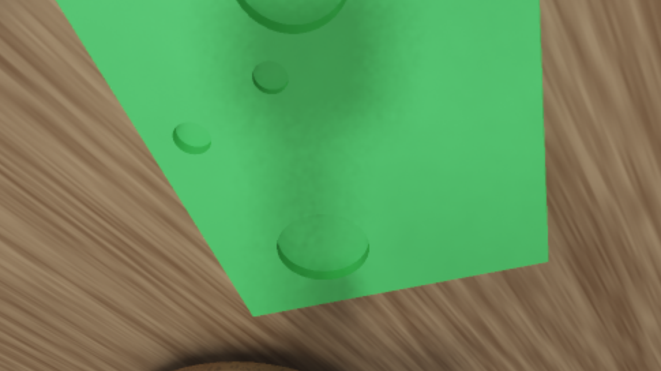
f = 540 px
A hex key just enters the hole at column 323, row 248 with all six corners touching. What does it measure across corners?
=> 4.1 cm.
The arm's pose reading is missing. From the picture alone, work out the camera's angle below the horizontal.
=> 52°.
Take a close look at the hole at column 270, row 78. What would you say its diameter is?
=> 1.2 cm.
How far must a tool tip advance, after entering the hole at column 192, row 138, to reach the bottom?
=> 0.5 cm.
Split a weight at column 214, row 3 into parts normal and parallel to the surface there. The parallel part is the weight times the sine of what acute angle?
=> 0°.
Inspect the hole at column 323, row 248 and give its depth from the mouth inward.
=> 0.6 cm.
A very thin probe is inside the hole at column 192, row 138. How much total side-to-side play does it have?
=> 1.4 cm.
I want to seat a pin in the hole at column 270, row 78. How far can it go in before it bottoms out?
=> 0.3 cm.
